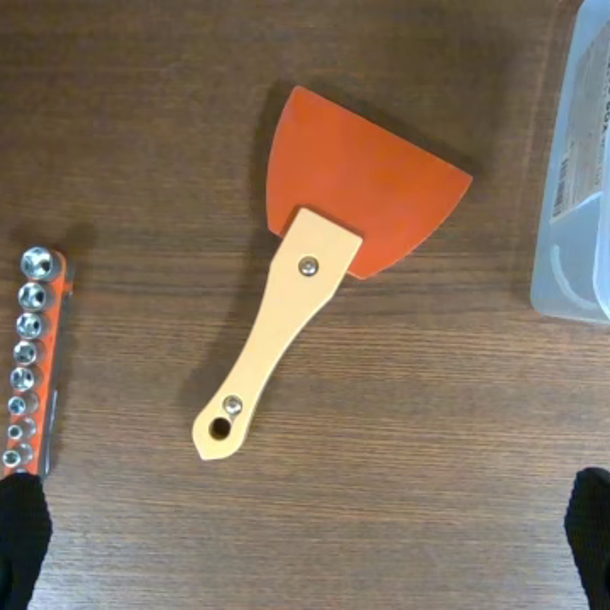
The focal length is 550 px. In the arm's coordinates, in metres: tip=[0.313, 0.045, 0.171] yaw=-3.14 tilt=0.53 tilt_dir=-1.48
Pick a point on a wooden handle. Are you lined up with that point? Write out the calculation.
Wooden handle: pixel (319, 246)
Where the gripper would land: (327, 399)
Offset right in the picture: about -0.005 m
Offset up in the picture: about 0.074 m
Picture right, in the arm's axes = (cos(yaw), sin(yaw)) = (cos(-3.14), sin(-3.14)) = (-1.000, -0.002)
Picture up, in the arm's axes = (-sin(yaw), cos(yaw)) = (0.002, -1.000)
Move = offset right * picture right + offset up * picture up = -0.005 * (-1.000, -0.002) + 0.074 * (0.002, -1.000) = (0.005, -0.074) m
Goal = tip + move = (0.313, 0.045) + (0.005, -0.074) = (0.318, -0.029) m
Length of the move = sqrt(0.005^2 + (-0.074)^2) = 0.074 m
Lined up (within 0.02 m)? 0.074 >= 0.02, so no
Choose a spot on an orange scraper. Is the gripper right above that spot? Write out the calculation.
Orange scraper: pixel (365, 194)
Where the gripper would land: (327, 399)
Offset right in the picture: about 0.017 m
Offset up in the picture: about 0.100 m
Picture right, in the arm's axes = (cos(yaw), sin(yaw)) = (cos(-3.14), sin(-3.14)) = (-1.000, -0.002)
Picture up, in the arm's axes = (-sin(yaw), cos(yaw)) = (0.002, -1.000)
Move = offset right * picture right + offset up * picture up = 0.017 * (-1.000, -0.002) + 0.100 * (0.002, -1.000) = (-0.017, -0.100) m
Goal = tip + move = (0.313, 0.045) + (-0.017, -0.100) = (0.296, -0.055) m
Length of the move = sqrt((-0.017)^2 + (-0.100)^2) = 0.101 m
Lined up (within 0.02 m)? 0.101 >= 0.02, so no
